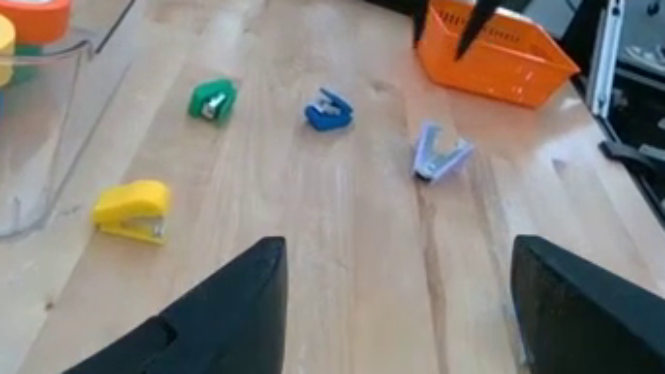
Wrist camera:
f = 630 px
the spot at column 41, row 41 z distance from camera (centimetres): 38.8
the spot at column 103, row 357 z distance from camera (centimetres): 6.7
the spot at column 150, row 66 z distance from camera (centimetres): 46.9
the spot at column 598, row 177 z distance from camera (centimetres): 56.8
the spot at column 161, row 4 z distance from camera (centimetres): 55.5
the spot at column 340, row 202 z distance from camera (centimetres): 41.1
